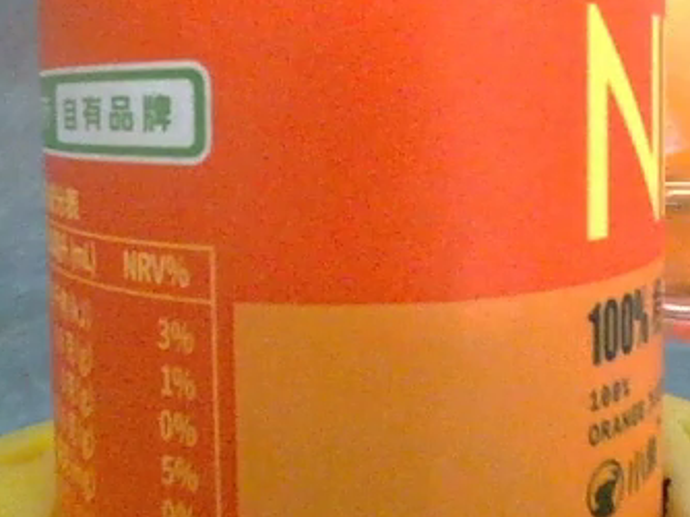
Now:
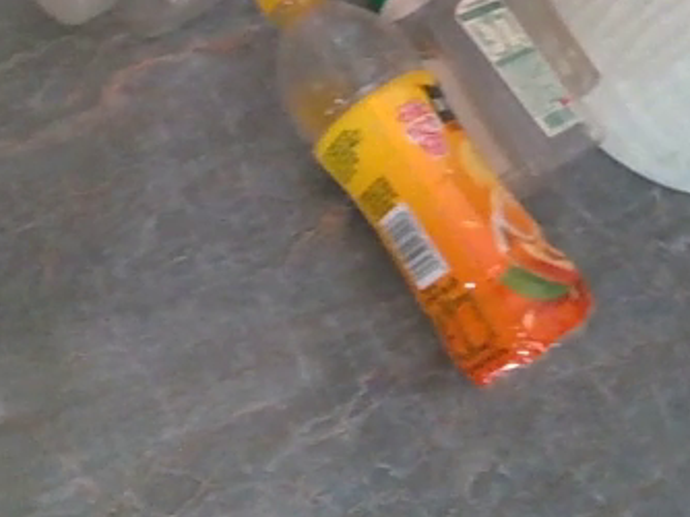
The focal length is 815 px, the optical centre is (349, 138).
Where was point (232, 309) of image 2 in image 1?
hidden
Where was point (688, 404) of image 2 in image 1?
out of view
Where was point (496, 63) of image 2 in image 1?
out of view
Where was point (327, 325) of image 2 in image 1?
hidden
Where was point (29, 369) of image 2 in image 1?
out of view
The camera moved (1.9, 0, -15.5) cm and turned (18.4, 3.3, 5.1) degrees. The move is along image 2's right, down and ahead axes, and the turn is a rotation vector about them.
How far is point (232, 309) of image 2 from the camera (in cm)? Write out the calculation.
Same point in image 1: hidden, so can't triangulate
Depth by eye ≈ 33.2 cm
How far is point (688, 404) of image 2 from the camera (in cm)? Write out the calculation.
Same point in image 1: out of view, so can't triangulate
Depth by eye ≈ 39.2 cm
